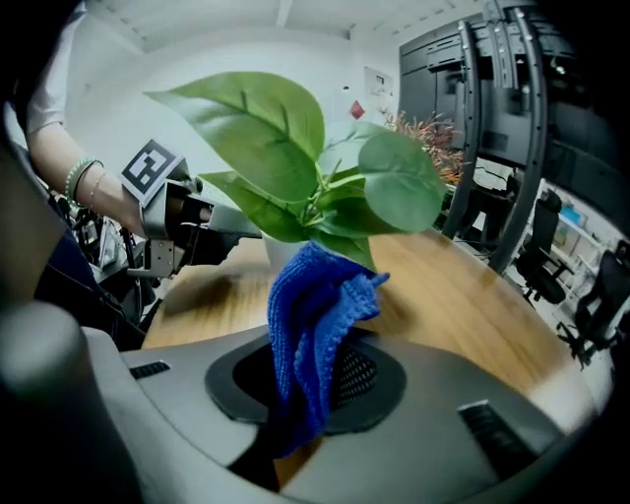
The distance between the lens and pixel (246, 351) is 0.060 m.
The actual distance between the cloth located at (310, 336) and pixel (193, 249) is close to 0.198 m.
From pixel (263, 277) to pixel (426, 280) it is 0.251 m.
As the crow flies, pixel (348, 116) to pixel (246, 351) is 1.678 m.
